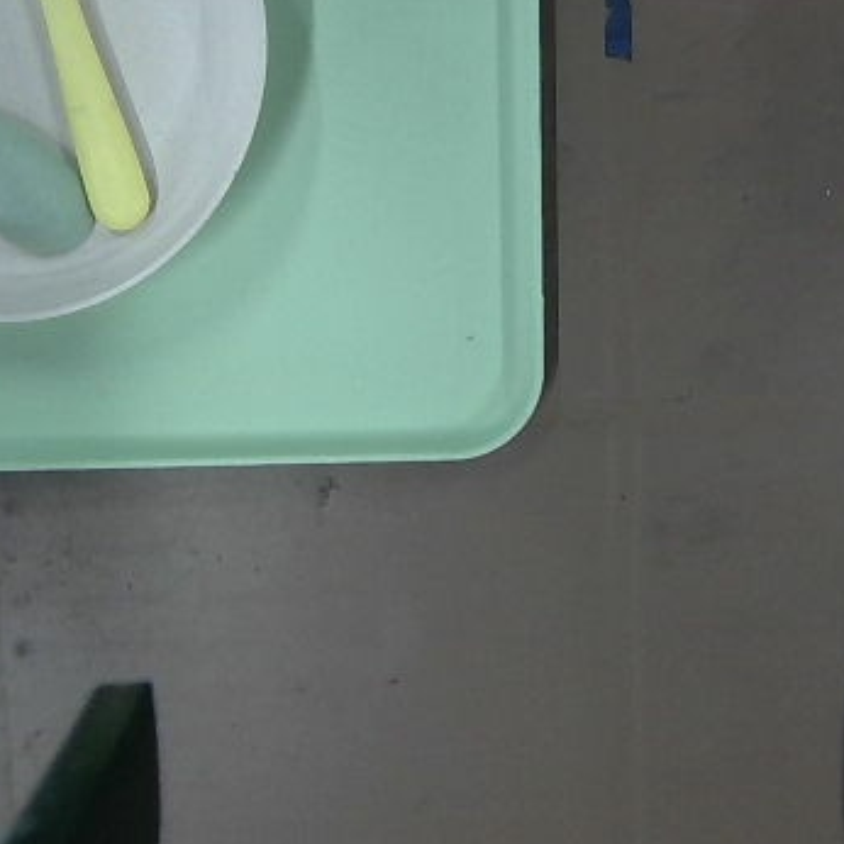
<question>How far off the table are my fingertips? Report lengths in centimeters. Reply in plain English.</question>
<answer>The fingertips are 28.1 centimetres off the table.</answer>
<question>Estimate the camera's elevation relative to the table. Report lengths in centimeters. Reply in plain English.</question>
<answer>The camera is 43.2 centimetres above the table.</answer>
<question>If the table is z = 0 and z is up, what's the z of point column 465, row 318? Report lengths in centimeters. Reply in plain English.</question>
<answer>Relative to the table, the height of point column 465, row 318 is 0.0 centimetres.</answer>
